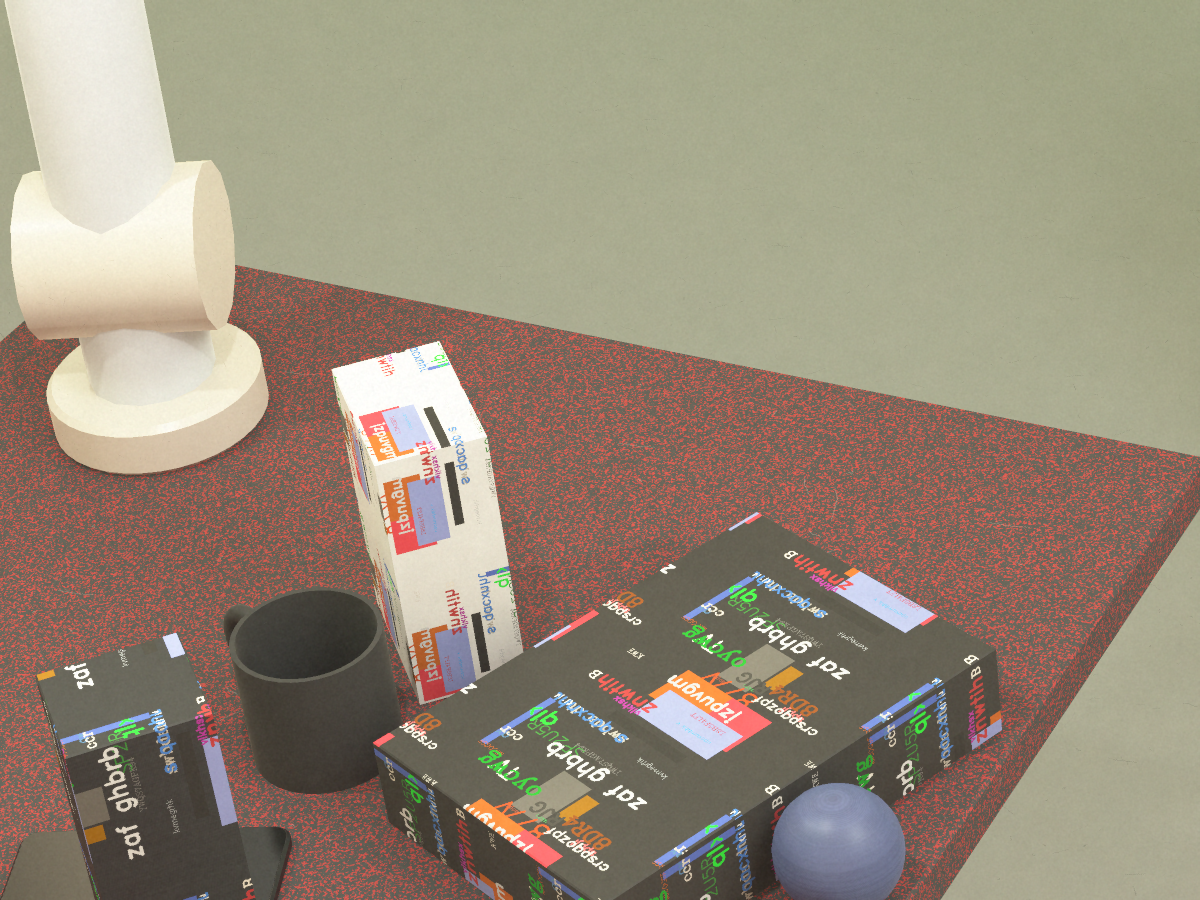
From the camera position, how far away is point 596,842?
69.56 inches

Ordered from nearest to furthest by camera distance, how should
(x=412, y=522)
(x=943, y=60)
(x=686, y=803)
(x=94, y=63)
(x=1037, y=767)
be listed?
1. (x=686, y=803)
2. (x=412, y=522)
3. (x=94, y=63)
4. (x=1037, y=767)
5. (x=943, y=60)

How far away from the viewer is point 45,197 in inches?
84.20

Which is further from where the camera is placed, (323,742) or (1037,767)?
(1037,767)

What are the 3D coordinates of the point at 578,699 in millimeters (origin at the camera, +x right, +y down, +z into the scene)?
(-11, 131, 1863)

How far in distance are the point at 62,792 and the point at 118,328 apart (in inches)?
13.36

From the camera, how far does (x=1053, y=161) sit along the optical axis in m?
3.780

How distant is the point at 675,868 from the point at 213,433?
555 mm

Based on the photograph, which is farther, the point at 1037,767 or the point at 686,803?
the point at 1037,767

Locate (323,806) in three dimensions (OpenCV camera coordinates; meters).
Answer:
(-0.148, 0.191, 1.904)

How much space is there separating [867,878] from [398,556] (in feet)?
1.078

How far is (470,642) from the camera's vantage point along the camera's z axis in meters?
1.953

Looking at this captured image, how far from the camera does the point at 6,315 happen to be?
148.84 inches

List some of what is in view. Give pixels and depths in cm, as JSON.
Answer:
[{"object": "ball", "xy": [838, 845], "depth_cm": 174.1}]

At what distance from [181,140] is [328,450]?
75.81 inches

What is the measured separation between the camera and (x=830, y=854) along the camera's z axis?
174.1cm

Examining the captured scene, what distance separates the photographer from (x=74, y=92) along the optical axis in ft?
6.816

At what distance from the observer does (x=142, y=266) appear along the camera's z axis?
212.1 centimetres
